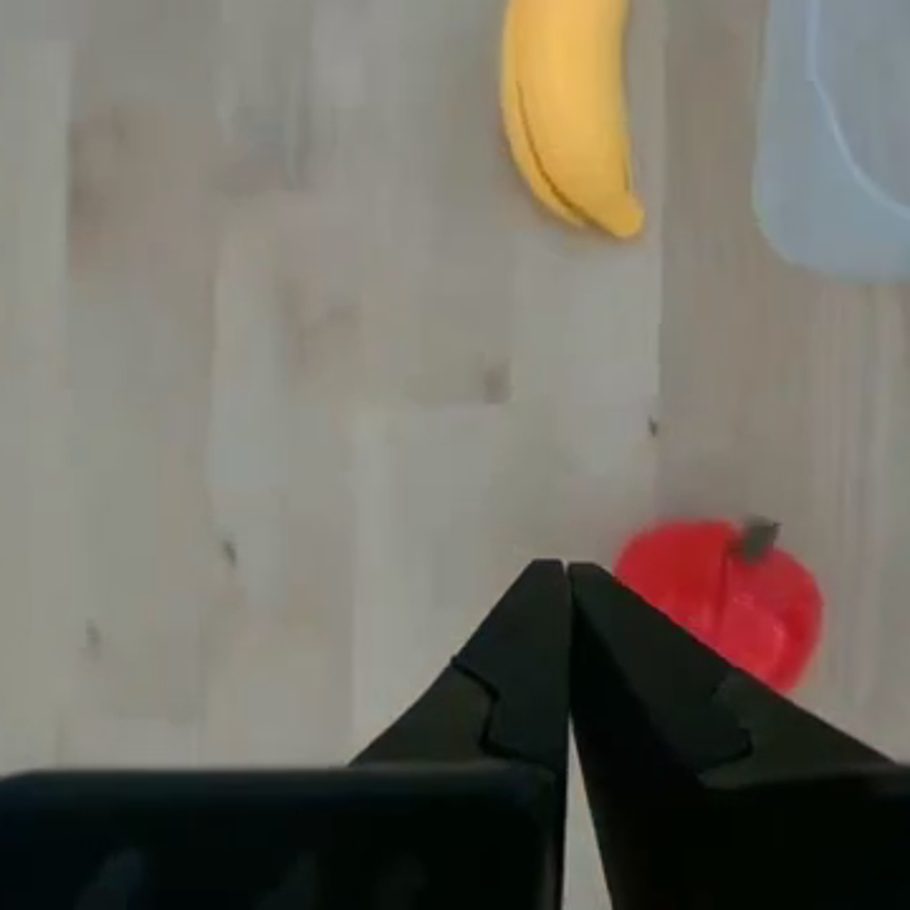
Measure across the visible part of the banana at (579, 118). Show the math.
True size ≈ 3.3 cm
Opposite edges: (505, 124), (626, 115)
Apparent size = √((626 - 505)² + (124 - 115)²) = 121 px
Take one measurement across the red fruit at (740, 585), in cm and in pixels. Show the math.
True size ≈ 5.1 cm
Opposite edges: (659, 525), (817, 642)
Apparent size = √((817 - 659)² + (642 - 525)²) = 197 px
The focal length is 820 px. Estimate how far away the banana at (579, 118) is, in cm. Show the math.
Distance from the camera = focal length · true size / apparent size = 820 · 3.3 / 121 = 22.4 cm
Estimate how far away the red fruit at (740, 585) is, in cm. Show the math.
Distance from the camera = focal length · true size / apparent size = 820 · 5.1 / 197 = 21.2 cm
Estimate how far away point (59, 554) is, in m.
0.251
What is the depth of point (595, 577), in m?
0.101
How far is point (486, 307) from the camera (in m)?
0.250
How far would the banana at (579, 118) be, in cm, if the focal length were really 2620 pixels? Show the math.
Distance from the camera = focal length · true size / apparent size = 2620 · 3.3 / 121 = 71.5 cm
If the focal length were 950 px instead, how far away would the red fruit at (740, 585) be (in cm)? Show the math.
Distance from the camera = focal length · true size / apparent size = 950 · 5.1 / 197 = 24.6 cm
